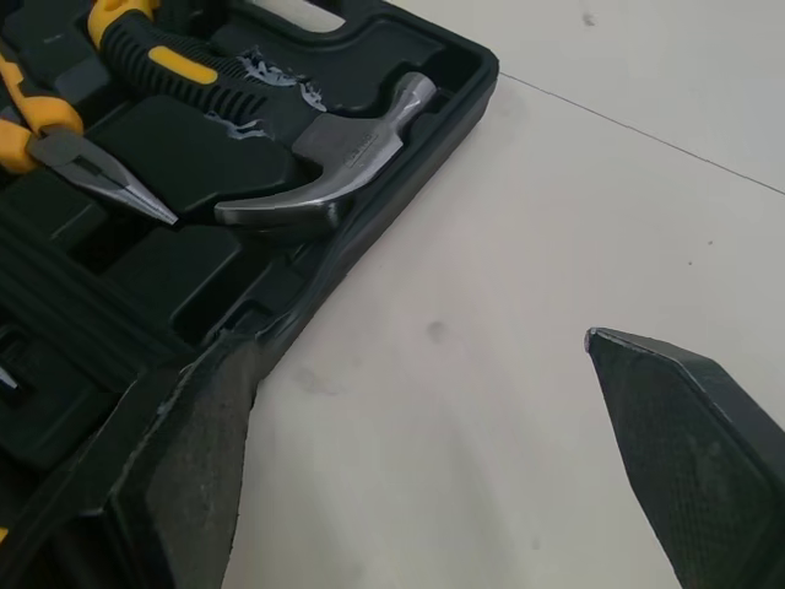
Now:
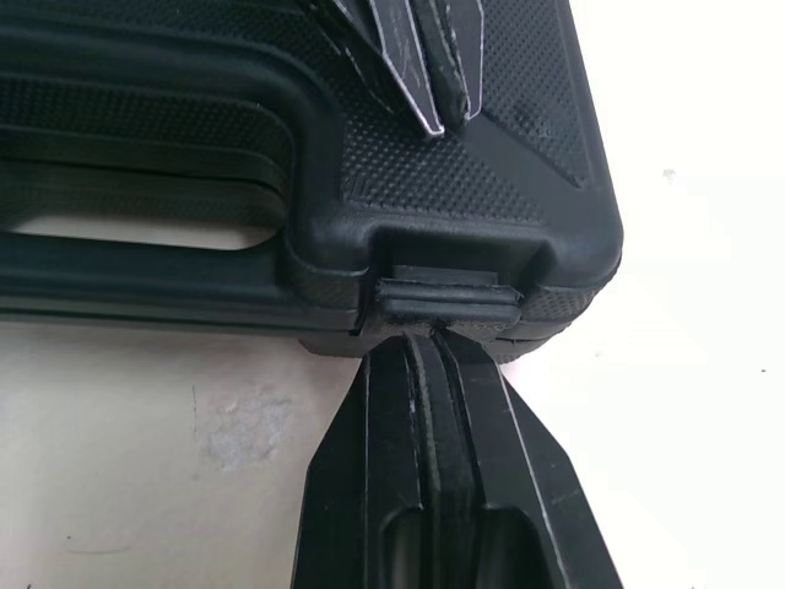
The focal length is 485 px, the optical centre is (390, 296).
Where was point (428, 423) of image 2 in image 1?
moved
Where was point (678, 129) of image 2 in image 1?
[456, 334]
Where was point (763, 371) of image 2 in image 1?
out of view
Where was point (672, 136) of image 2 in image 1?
[450, 347]
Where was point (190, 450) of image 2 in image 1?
out of view
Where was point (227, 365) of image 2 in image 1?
out of view
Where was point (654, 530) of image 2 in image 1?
out of view
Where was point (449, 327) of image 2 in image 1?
on the gripper
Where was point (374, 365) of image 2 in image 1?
on the gripper
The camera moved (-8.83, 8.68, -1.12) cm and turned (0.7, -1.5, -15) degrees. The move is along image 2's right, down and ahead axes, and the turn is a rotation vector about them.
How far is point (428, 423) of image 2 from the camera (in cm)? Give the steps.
Match in image 1: it moved, so can't triangulate
Depth ≈ 6.4 cm
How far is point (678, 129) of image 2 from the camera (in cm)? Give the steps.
Match in image 1: (456, 334)
Lens distortion: small
Without the rotation = (456, 334) rotated by (-0.7, 1.5, 15) degrees = (456, 358)
Shift in y = 358 − 129 = 229 px
Pixels from centre = 358 − 296 = 62 px
Depth = (focal length × move down − pixels from centre × move ahead) / shift = (485 × 8.68 − 62 × (-1.12)) / 229 = (4209.8 − (-69.44)) / 229 = 4279.24 / 229 = 18.7 cm
